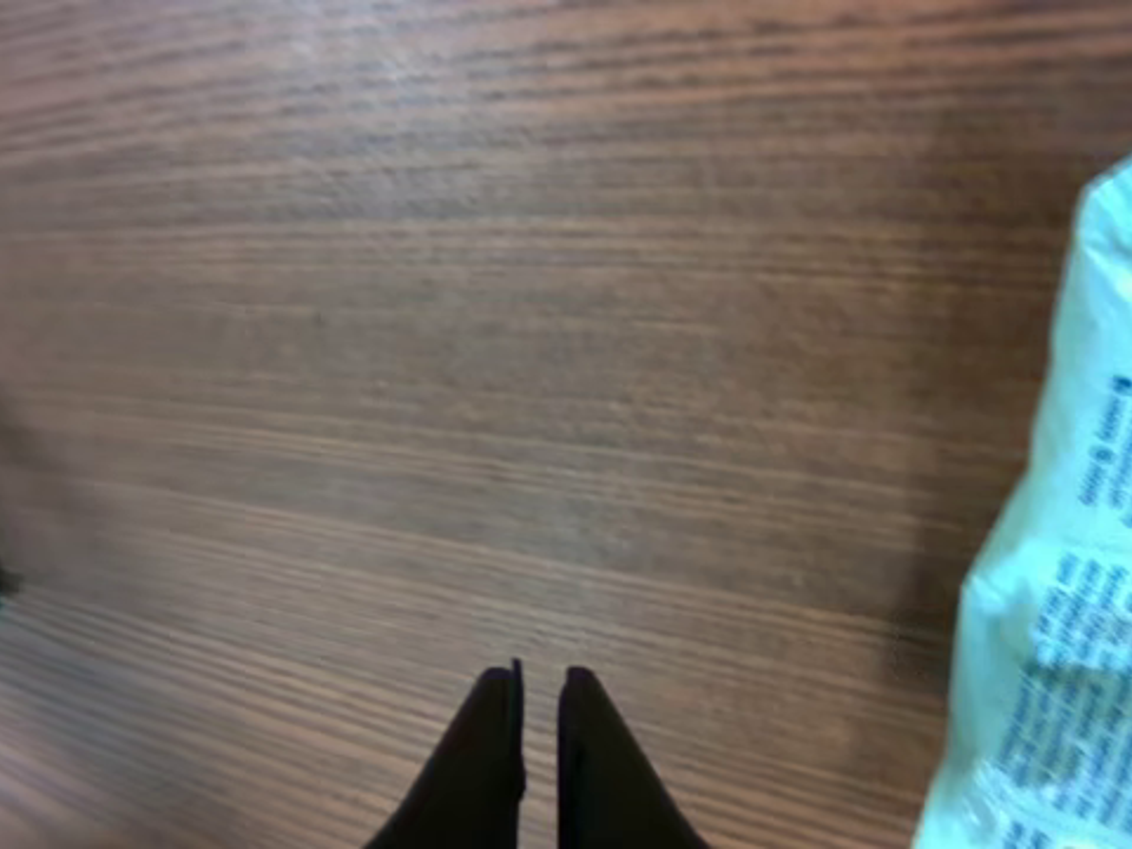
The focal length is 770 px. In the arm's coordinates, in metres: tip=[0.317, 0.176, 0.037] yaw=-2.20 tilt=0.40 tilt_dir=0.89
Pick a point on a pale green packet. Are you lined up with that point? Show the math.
Pale green packet: pixel (1126, 680)
Where the gripper would land: (646, 518)
Offset right in the image ≈ 0.067 m
Offset up in the image ≈ 0.003 m
Image right, in the arm's axes = (cos(yaw), sin(yaw)) = (cos(-2.20), sin(-2.20)) = (-0.589, -0.808)
Image up, in the arm's axes = (-sin(yaw), cos(yaw)) = (0.808, -0.589)
Move = offset right · image right + offset up · image up = 0.067 · (-0.589, -0.808) + 0.003 · (0.808, -0.589) = (-0.037, -0.056) m
New position = tip + move = (0.317, 0.176) + (-0.037, -0.056) = (0.280, 0.120) m
Length of the move = √((-0.037)² + (-0.056)²) = 0.067 m
Lined up (within 0.02 m)? 0.067 ≥ 0.02, so no
